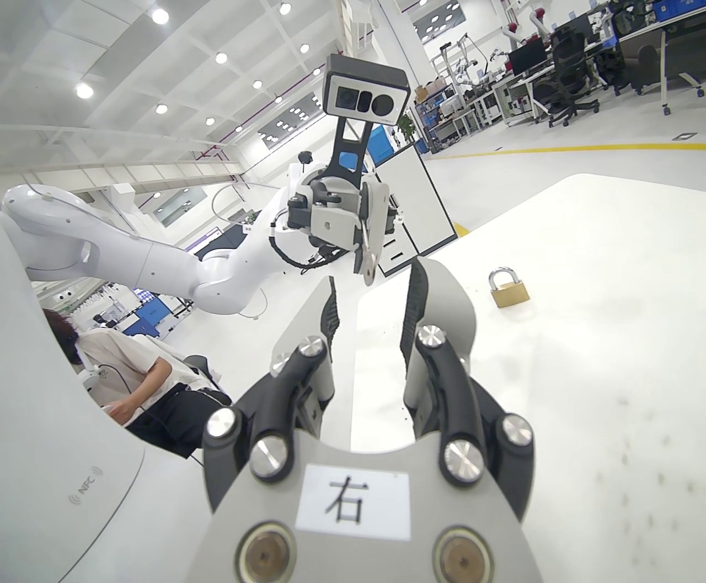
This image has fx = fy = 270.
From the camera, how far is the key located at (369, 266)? I'd estimate 23 cm.
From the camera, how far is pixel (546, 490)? I'd estimate 20 cm.
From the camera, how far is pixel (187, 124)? I'd estimate 474 cm.
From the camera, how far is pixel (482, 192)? I'd estimate 285 cm.
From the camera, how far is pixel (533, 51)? I'd estimate 343 cm.
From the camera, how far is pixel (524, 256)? I'd estimate 45 cm.
